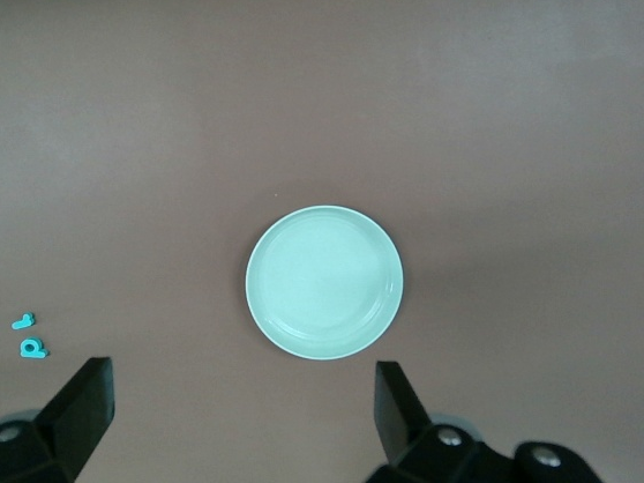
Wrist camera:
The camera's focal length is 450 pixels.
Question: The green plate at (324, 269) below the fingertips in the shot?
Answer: no

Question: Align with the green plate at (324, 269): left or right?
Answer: right

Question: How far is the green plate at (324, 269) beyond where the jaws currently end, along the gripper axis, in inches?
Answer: 16.0 in

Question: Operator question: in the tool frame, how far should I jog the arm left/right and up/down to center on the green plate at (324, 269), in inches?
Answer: right: 3.0 in and down: 2.7 in

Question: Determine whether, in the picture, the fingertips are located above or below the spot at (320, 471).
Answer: above

